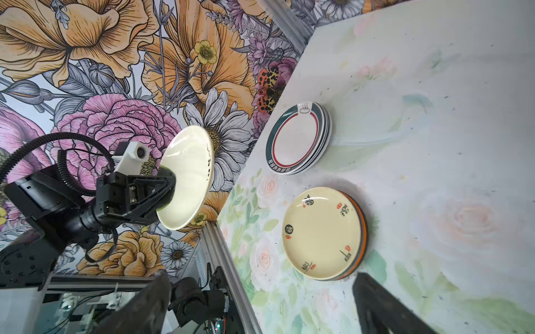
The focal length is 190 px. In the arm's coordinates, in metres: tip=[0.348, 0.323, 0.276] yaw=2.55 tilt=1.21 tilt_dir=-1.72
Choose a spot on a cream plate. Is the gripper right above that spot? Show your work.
Cream plate: pixel (188, 156)
Spot straight below the gripper: (408, 291)
Error right in the picture ~ -0.177 m
Error up in the picture ~ 0.176 m
Picture right, in the arm's axes = (cos(yaw), sin(yaw)) = (cos(2.55), sin(2.55)) = (-0.830, 0.558)
Picture up, in the arm's axes = (-sin(yaw), cos(yaw)) = (-0.558, -0.830)
Move = error right * picture right + error up * picture up = -0.177 * (-0.830, 0.558) + 0.176 * (-0.558, -0.830) = (0.049, -0.245) m
Goal = tip + move = (0.348, 0.323) + (0.049, -0.245) = (0.397, 0.078) m
Length of the move = sqrt(0.049**2 + (-0.245)**2) = 0.250 m
Lined up (within 0.02 m)? 0.250 >= 0.02, so no
